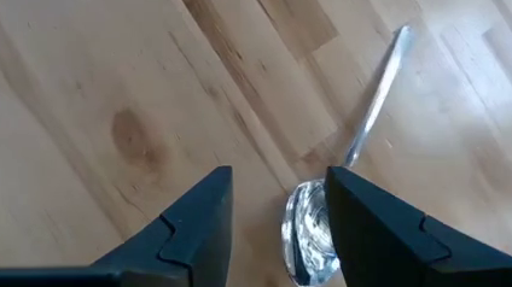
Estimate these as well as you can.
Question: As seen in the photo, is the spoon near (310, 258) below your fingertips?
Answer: yes

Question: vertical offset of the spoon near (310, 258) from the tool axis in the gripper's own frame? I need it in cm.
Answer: down by 8.2 cm

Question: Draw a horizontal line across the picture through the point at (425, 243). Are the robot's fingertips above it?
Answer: yes

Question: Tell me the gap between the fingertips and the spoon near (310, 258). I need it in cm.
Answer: roughly 10.6 cm

